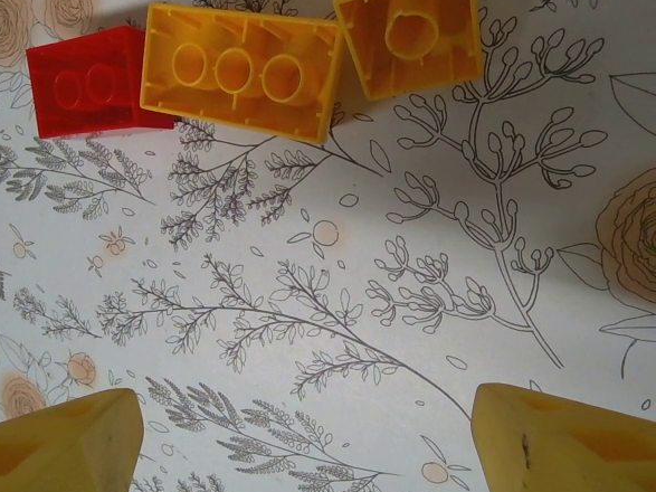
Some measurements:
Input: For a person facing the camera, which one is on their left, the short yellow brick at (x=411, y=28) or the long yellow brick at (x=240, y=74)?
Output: the short yellow brick
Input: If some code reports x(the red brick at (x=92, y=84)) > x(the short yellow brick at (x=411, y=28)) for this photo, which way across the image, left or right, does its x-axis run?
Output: left
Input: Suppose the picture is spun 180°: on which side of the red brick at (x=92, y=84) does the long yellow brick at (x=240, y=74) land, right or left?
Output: left
